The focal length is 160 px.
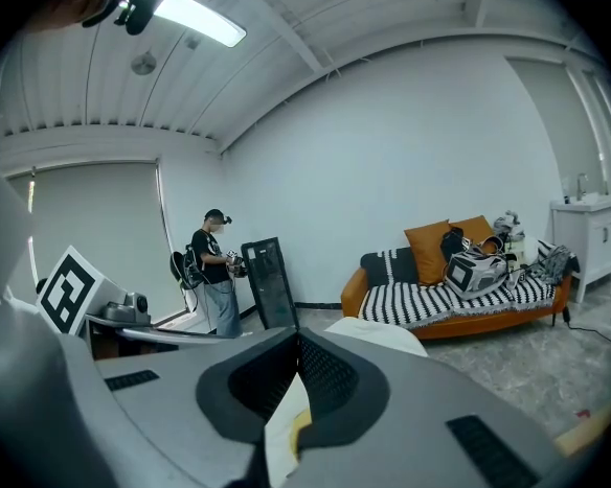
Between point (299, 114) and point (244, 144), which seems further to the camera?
point (244, 144)

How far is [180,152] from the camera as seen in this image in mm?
1697

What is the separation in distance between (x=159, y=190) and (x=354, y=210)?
7.957 feet

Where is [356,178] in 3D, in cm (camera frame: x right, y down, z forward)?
(50.6, -65.8, 148.5)

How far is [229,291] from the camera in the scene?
1450mm

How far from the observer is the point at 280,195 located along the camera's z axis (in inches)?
76.83

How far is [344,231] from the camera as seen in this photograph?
163.8 cm

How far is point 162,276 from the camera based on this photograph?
1534 millimetres

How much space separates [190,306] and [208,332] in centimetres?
42.5

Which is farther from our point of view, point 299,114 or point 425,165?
point 299,114

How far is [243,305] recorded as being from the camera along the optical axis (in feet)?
7.27

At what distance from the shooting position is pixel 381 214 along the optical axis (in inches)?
56.21

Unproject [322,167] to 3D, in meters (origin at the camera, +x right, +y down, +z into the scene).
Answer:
(0.190, -0.833, 1.633)

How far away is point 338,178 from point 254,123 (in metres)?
1.59

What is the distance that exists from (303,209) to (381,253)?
97.7 centimetres

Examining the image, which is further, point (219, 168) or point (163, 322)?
point (219, 168)

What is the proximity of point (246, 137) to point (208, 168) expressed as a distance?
752mm

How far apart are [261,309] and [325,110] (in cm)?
230.6

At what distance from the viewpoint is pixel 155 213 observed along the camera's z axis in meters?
1.54

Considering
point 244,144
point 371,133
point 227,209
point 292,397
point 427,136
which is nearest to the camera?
point 292,397

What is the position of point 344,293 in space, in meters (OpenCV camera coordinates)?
(0.281, 0.349, 1.081)

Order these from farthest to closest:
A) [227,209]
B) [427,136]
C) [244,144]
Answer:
1. [227,209]
2. [244,144]
3. [427,136]

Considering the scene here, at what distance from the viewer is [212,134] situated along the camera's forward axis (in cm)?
198.8
